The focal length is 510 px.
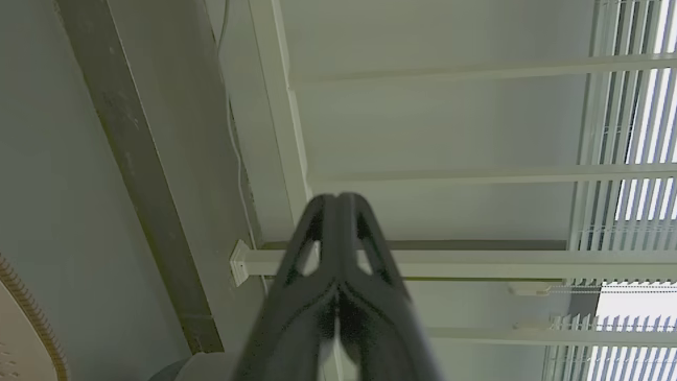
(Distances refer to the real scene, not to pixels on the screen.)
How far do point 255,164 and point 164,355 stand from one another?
0.462 m

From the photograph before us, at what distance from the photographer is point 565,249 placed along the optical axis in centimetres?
109.4

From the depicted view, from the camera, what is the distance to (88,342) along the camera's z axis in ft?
2.323

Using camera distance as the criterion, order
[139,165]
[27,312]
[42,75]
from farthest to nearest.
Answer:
[139,165] > [42,75] > [27,312]

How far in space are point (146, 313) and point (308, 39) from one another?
61.9 cm

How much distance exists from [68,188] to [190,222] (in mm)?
232

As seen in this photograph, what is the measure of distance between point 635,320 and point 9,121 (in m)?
1.207

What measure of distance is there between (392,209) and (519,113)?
13.50 inches

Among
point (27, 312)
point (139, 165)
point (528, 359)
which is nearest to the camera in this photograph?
point (27, 312)

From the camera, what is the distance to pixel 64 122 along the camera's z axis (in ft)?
2.214

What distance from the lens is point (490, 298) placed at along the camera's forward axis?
1205 millimetres

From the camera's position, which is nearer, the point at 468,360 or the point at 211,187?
the point at 211,187

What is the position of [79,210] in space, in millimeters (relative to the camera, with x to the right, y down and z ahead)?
(-364, 27, 701)

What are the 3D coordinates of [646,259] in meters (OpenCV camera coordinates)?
(0.571, 0.128, 0.963)

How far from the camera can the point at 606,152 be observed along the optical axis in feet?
3.026

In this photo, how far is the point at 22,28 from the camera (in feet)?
1.971

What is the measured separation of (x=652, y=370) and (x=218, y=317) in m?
0.964

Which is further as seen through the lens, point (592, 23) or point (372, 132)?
point (372, 132)

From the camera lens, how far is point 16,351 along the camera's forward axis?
460mm

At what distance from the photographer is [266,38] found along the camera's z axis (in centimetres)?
79.0

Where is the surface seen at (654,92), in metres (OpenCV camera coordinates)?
(0.526, -0.164, 0.858)

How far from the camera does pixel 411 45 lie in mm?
1028

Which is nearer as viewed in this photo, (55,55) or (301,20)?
(55,55)
